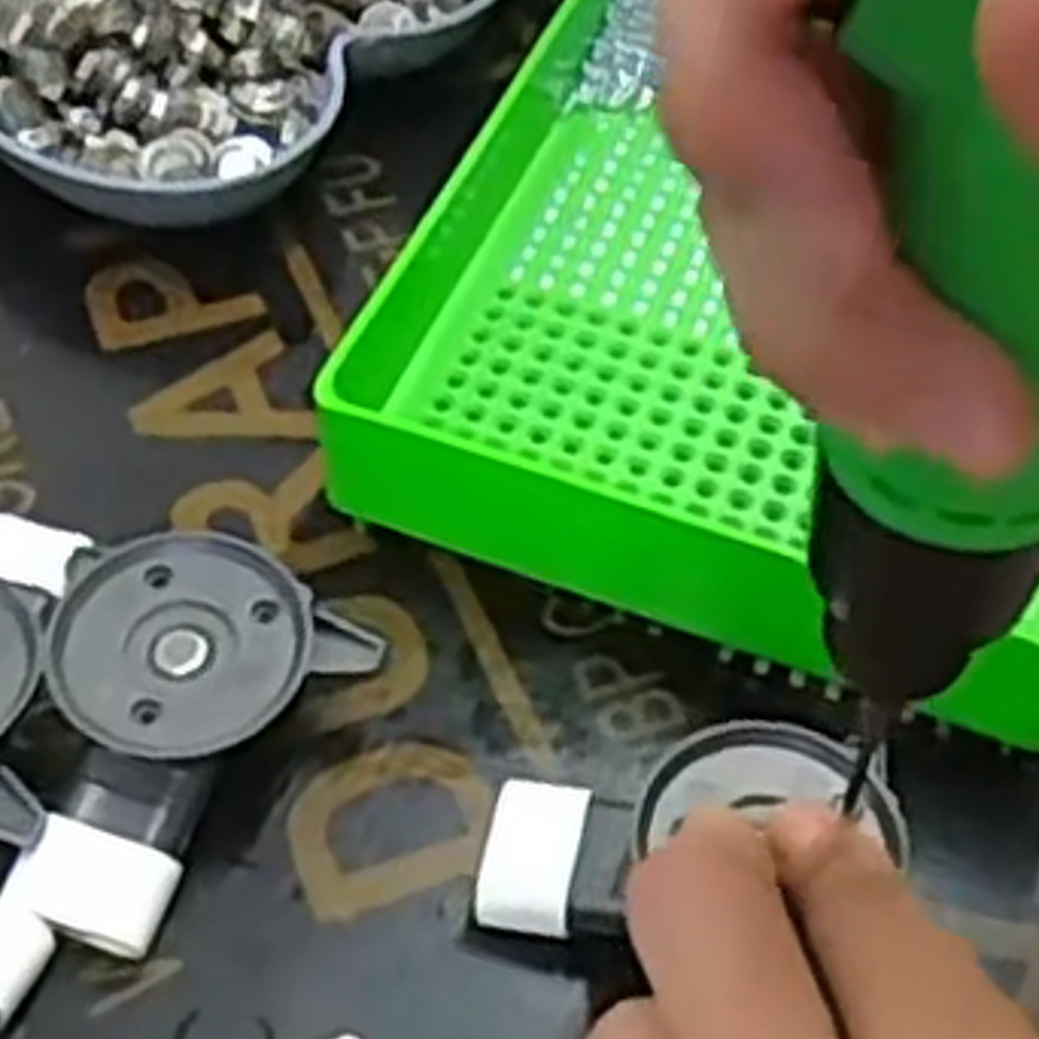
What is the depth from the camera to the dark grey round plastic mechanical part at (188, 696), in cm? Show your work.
Edges: (140, 536), (140, 961)
Real size across the line of sight ≈ 7.2 cm
Apparent size = 961 - 536 = 425 px
Focal length ≈ 1790 px
Distance = focal length * real size / apparent size = 1790 * 7.2 / 425 = 30.3 cm
